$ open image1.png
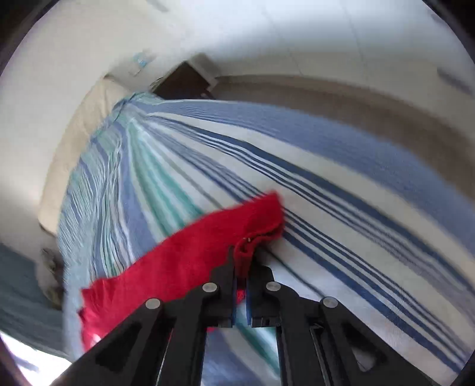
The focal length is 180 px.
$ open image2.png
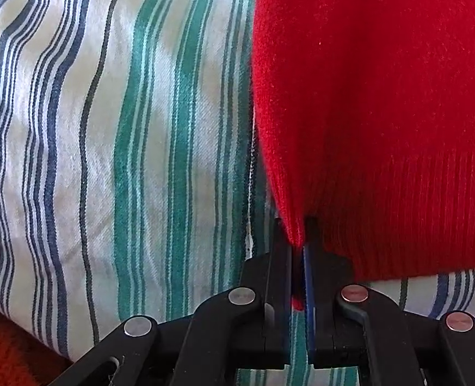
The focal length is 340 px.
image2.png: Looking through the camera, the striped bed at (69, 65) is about one hundred seventeen millimetres away.
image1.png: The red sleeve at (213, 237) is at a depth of one hundred thirty-eight millimetres.
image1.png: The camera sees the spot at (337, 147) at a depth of one hundred eighteen millimetres.
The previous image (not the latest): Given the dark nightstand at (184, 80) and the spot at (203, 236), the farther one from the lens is the dark nightstand at (184, 80).
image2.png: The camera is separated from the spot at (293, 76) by one hundred three millimetres.
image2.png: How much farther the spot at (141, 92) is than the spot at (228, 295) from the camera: thirty-three millimetres.
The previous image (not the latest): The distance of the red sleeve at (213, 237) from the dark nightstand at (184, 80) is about one thousand four hundred forty-seven millimetres.
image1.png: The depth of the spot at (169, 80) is one thousand fifty-six millimetres.
